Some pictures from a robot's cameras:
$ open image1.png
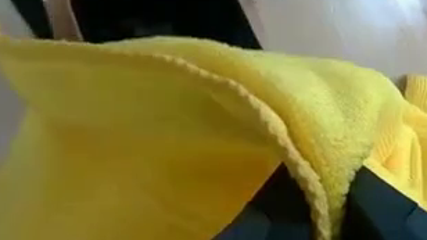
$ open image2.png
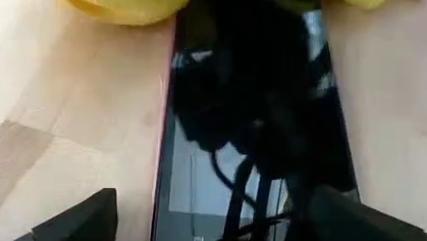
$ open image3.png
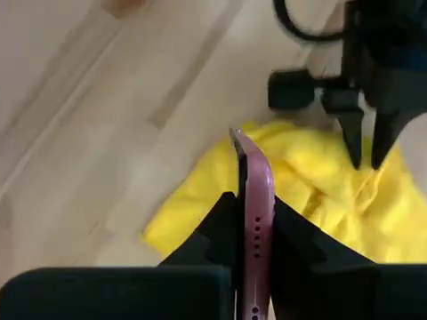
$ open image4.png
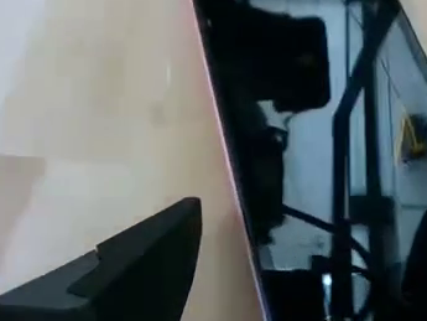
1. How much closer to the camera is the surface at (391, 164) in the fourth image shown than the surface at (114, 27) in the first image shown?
0.093 m.
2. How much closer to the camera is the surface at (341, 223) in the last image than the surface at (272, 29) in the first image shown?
0.116 m.
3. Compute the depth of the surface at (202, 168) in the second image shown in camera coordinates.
0.114 m.
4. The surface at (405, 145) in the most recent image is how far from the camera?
0.108 m.
